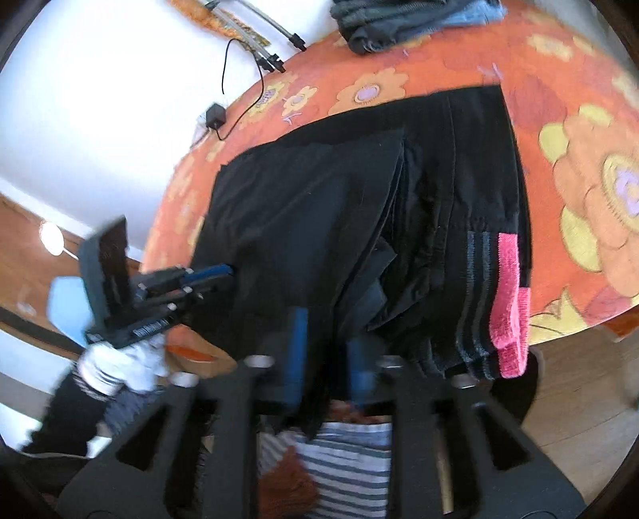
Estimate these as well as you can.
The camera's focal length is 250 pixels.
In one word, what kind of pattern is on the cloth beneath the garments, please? Floral
In terms of distance from the camera, does the point at [144, 216] exceed the point at [171, 213]? Write 1 for yes and 0 for no. 1
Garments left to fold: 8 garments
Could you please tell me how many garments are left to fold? There are 8 garments left to fold.
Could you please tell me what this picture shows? It shows robotic grippers working near a folded black garment with pink and grey stripes.
what is distance of the point at [356, 186] to the camera about 148 millimeters
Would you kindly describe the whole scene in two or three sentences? A black garment with pink and grey stripes lies on an orange flowered cloth, with folded dark and blue clothing behind it. Black gripper parts fill the lower edge, and another gripper device is on the left near a gloved hand. A wooden floor and a white wall are visible around the edges.
What's the depth of the pants at [311, 207] in this frame? about 159 millimeters
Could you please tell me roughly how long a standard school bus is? About 11 to 12 metres
Is the point at [373, 61] further away from the camera than the point at [166, 234]? Write 1 for yes and 0 for no. 0
